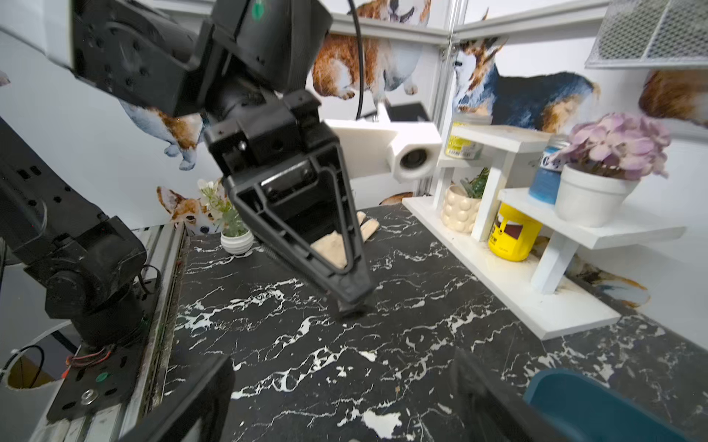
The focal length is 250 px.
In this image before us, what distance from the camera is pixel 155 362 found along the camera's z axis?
0.312 m

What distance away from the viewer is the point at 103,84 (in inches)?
6.58

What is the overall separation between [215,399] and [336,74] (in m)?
0.666

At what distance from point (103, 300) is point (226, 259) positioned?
8.52 inches

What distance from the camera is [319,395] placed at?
0.284 meters

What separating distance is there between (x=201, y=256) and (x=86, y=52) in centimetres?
39.4

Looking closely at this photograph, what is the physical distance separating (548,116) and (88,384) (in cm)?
83.8

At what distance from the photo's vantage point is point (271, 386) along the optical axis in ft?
0.955

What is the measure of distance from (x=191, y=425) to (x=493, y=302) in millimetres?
466

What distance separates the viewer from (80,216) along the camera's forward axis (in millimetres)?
267

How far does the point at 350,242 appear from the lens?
0.468 ft

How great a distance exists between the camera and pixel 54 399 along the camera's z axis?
0.264 metres

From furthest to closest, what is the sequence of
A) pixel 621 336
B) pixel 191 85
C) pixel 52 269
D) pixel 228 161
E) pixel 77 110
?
pixel 77 110 → pixel 621 336 → pixel 52 269 → pixel 191 85 → pixel 228 161

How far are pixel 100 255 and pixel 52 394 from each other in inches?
5.84

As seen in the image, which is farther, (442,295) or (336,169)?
(442,295)

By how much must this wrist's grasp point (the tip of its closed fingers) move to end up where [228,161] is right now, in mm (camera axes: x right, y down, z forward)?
(-69, -86, 52)

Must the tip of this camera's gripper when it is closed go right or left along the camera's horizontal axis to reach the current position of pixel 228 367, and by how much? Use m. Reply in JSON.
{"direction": "left", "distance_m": 0.042}

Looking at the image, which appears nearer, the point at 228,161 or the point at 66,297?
the point at 228,161

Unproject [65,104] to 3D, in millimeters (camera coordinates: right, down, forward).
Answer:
(-503, -203, 447)

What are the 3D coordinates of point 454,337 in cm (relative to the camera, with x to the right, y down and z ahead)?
(16.1, 15.4, 35.8)

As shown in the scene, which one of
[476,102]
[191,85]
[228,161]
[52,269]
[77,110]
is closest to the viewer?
[228,161]

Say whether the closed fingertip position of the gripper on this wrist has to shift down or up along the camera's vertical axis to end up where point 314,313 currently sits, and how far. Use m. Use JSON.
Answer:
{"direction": "down", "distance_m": 0.079}

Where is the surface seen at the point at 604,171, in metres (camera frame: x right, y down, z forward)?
(0.292, -0.055, 0.276)

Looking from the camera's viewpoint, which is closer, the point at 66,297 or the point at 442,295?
the point at 66,297

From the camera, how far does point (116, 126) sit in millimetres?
485

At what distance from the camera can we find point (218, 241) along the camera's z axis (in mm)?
543

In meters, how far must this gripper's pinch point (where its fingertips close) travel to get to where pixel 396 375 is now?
0.255
